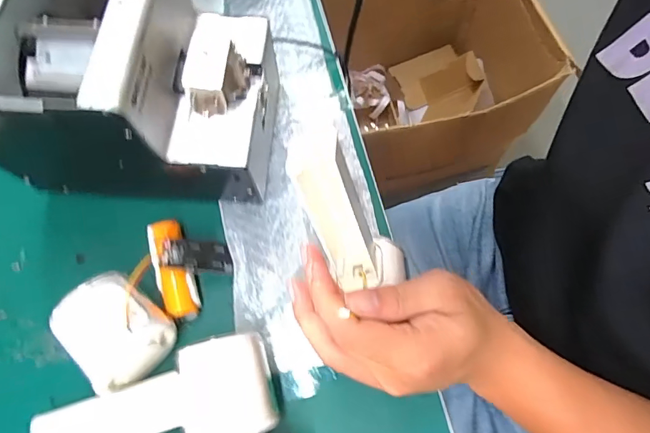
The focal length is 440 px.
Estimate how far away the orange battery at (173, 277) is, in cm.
33.3
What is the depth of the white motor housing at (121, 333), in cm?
30.6
